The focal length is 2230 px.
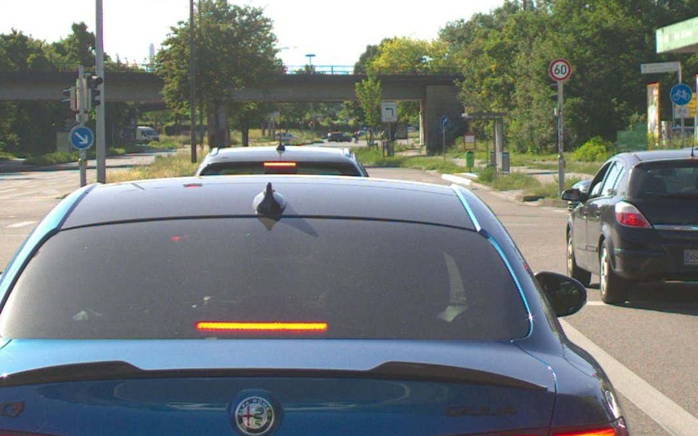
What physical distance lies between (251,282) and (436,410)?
48 cm

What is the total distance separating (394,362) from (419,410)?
0.31 m

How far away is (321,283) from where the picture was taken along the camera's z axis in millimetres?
4733

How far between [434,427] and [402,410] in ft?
0.26

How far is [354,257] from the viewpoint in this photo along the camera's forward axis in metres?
5.17

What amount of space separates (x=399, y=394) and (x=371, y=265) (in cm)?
65

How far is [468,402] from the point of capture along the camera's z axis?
456 centimetres

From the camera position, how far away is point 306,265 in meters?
5.17

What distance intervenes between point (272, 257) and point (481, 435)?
0.75 m

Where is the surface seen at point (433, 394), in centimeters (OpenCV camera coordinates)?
(17, 36, 459)

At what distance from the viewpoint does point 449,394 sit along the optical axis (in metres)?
4.62

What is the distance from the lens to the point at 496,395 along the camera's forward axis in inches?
188

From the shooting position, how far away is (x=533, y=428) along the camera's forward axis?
15.3 ft

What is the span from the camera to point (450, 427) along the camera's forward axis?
4609 mm

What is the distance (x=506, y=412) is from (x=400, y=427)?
0.73 feet

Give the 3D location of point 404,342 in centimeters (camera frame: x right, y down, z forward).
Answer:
(12, 26, 463)

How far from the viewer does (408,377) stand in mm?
4718

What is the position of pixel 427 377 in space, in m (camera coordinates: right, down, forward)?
(0.17, 0.34, 4.77)
